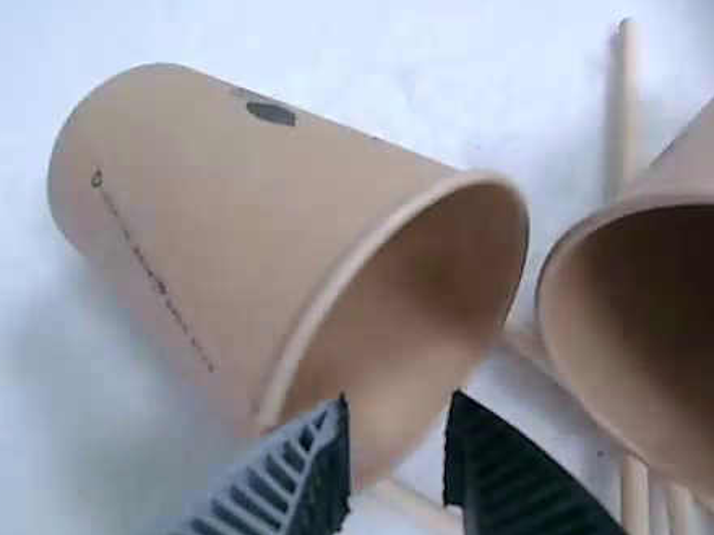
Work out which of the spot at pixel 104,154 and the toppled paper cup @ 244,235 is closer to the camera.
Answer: the toppled paper cup @ 244,235
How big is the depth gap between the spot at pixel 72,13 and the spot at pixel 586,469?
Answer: 7.1 cm
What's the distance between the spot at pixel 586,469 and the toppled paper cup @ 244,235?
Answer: 8.9 cm
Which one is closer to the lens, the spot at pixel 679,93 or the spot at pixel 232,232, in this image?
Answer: the spot at pixel 232,232
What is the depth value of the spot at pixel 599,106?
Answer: 18.8 cm
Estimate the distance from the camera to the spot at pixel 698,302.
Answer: 14.8 cm
